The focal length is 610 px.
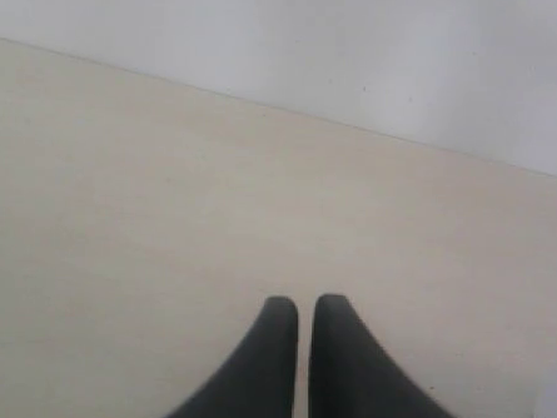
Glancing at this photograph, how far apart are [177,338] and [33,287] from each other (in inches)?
3.81

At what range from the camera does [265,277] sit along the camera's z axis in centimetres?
45.4

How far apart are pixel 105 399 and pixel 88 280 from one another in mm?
96

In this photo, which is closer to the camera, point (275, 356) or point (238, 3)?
point (275, 356)

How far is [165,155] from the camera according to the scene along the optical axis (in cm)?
56.8

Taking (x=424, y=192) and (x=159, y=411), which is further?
(x=424, y=192)

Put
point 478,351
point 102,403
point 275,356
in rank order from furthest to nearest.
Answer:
1. point 478,351
2. point 102,403
3. point 275,356

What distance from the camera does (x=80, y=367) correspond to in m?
0.36

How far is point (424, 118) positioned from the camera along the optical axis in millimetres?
703

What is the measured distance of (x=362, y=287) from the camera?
1.539 feet

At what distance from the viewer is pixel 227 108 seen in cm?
68.1

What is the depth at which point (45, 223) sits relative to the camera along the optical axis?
0.45 meters

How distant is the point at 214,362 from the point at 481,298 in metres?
0.23

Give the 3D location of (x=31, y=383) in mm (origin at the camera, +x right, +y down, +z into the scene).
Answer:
(-131, 93, 342)

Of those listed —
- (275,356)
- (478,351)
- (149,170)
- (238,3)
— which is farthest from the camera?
(238,3)

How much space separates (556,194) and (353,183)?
0.26 m

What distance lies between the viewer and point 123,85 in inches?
26.44

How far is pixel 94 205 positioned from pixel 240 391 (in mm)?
425

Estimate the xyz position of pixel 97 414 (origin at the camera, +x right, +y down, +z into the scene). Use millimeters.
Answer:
(-95, 108, 334)

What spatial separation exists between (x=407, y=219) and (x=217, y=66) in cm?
27.9

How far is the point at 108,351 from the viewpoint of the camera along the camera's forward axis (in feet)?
1.21

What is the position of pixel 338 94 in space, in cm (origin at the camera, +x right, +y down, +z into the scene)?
(6.8, -13.0, 69.4)

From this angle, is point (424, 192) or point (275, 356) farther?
point (424, 192)
